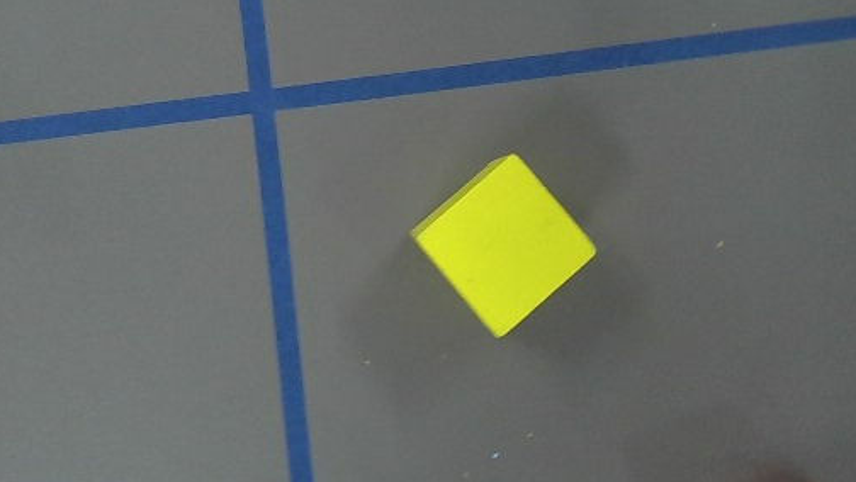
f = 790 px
the yellow block span across: 4.9 cm
depth to the yellow block: 29.4 cm
